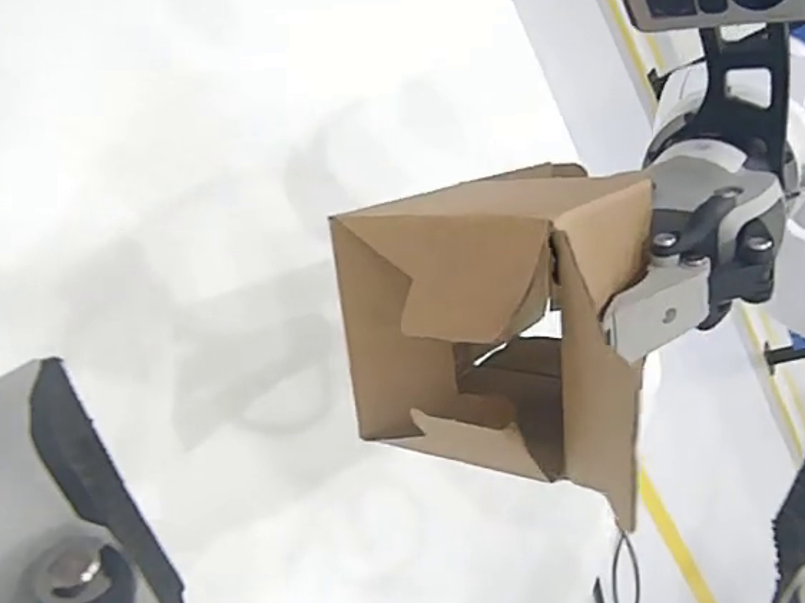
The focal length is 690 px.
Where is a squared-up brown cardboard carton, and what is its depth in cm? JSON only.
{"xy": [441, 298], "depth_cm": 20.3}
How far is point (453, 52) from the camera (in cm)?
52.9
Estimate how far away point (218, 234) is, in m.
0.324
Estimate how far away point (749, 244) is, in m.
0.238
